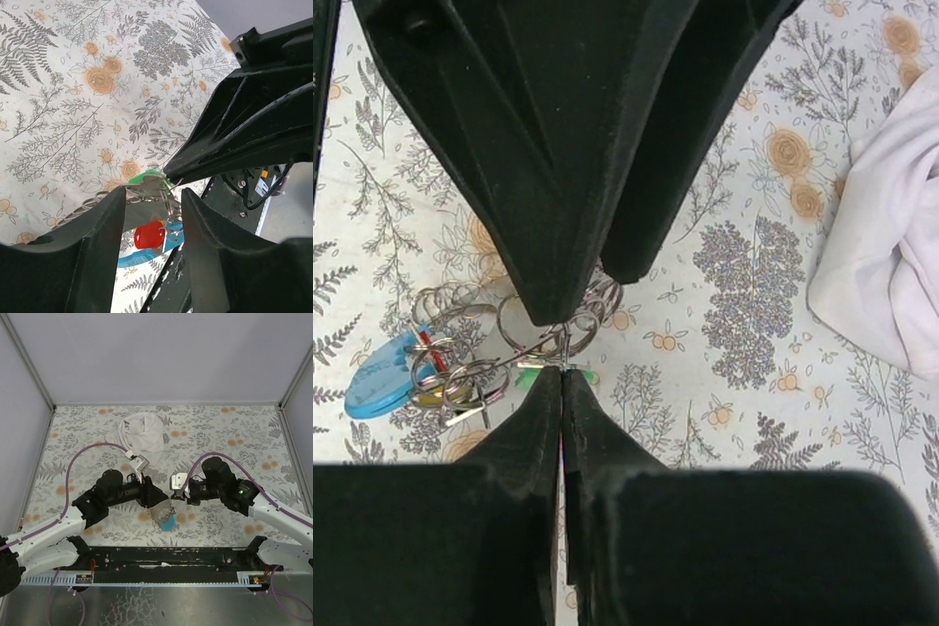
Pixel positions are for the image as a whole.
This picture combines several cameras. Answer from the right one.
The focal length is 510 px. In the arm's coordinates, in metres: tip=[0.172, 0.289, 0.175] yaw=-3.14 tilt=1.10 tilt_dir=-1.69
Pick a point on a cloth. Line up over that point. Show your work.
Cloth: at (913, 259)
Spot straight below the gripper: (503, 408)
Gap right in the image: about 0.298 m
Gap up in the image: about 0.110 m
Image right, in the arm's axes = (cos(yaw), sin(yaw)) = (cos(-3.14), sin(-3.14)) = (-1.000, -0.002)
Image up, in the arm's axes = (-sin(yaw), cos(yaw)) = (0.002, -1.000)
Move = gap right * image right + gap up * image up = 0.298 * (-1.000, -0.002) + 0.110 * (0.002, -1.000) = (-0.298, -0.111) m
Target = tip + move = (0.172, 0.289) + (-0.298, -0.111) = (-0.126, 0.178) m
Distance to move = sqrt((-0.298)^2 + (-0.111)^2) = 0.318 m
Lined up to begin with (within 0.02 m)? 0.318 >= 0.02, so no
